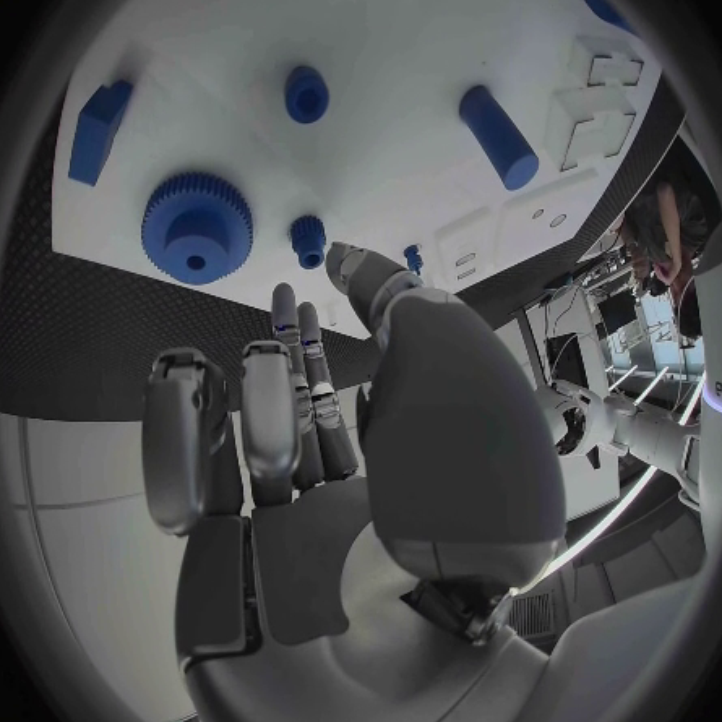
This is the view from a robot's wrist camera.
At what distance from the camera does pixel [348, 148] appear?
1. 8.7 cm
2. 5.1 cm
1
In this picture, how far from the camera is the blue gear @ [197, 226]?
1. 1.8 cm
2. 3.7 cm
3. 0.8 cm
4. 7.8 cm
4
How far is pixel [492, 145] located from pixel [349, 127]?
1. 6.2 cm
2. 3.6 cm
1
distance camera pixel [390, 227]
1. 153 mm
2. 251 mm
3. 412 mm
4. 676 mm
1
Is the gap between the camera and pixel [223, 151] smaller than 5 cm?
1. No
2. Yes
1
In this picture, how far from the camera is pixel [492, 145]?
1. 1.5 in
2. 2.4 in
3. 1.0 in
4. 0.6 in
2
